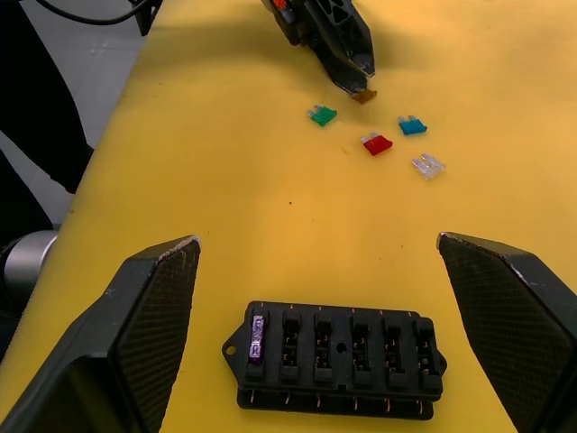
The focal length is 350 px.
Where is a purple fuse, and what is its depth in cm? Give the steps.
Position in the image: (257, 337)
Opposite edges: (255, 363), (258, 316)
Size in the image = sqrt((258 - 255)**2 + (363 - 316)**2) = 47 px
Real size ~ 2.0 cm
Distance = focal length * real size / size in the image = 350 * 2.0 / 47 = 14.9 cm
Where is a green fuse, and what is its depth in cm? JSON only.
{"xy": [323, 115], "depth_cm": 26.8}
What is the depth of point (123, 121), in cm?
27.0
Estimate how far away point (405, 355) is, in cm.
15.6
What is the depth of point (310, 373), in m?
0.15
